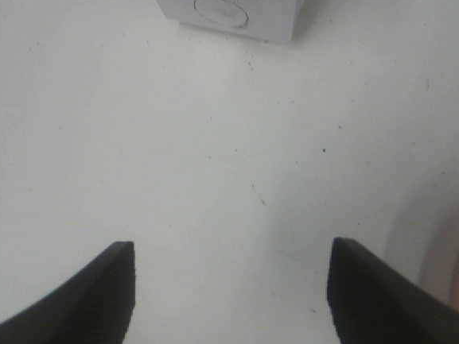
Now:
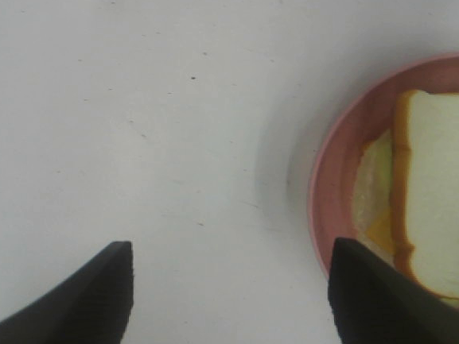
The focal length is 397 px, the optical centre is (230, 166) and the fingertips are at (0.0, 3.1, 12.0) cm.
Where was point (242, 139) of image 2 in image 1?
[370, 222]
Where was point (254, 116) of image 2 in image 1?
[387, 199]
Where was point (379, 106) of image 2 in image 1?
out of view
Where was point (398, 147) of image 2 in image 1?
out of view
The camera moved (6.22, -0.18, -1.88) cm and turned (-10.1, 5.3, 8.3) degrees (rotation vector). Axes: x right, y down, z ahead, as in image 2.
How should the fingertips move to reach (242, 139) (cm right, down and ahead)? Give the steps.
Match in image 1: (370, 222)
Lens distortion: small
Corrected for the turn = (370, 222) rotated by (10.1, -5.3, -8.3) degrees = (331, 134)
Parallax in x = 331 - 242 = 89 px
Pixels from centre = 331 - 230 = 101 px
Depth = (focal length * move right - pixels from centre * move ahead) / parallax = (397 * 6.22 - 101 * (-1.88)) / 89 = (2469.34 - (-189.88)) / 89 = 2659.22 / 89 = 29.9 cm
Right of the camera = (x - centre x) * depth / focal length = (242 - 230) * 29.9 / 397 = 0.9 cm
Down from the camera = (y - centre y) * depth / focal length = (139 - 166) * 29.9 / 397 = -2.0 cm
Offset = (right, down, depth) - fingertips = (0.9, -2.0, 29.9) - (0.0, 3.1, 12.0) = (0.9, -5.1, 17.9) cm
Would closing now pinch that exact spot? no
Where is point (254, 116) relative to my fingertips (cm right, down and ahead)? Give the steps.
Match in image 1: (387, 199)
Lens distortion: small
Corrected for the turn = (387, 199) rotated by (10.1, -5.3, -8.3) degrees = (345, 109)
Parallax in x = 345 - 254 = 91 px
Pixels from centre = 345 - 230 = 115 px
Depth = (focal length * move right - pixels from centre * move ahead) / parallax = (397 * 6.22 - 115 * (-1.88)) / 91 = (2469.34 - (-216.2)) / 91 = 2685.54 / 91 = 29.5 cm
Right of the camera = (x - centre x) * depth / focal length = (254 - 230) * 29.5 / 397 = 1.8 cm
Down from the camera = (y - centre y) * depth / focal length = (116 - 166) * 29.5 / 397 = -3.7 cm
Offset = (right, down, depth) - fingertips = (1.8, -3.7, 29.5) - (0.0, 3.1, 12.0) = (1.8, -6.8, 17.5) cm
Would closing now pinch that exact spot? no
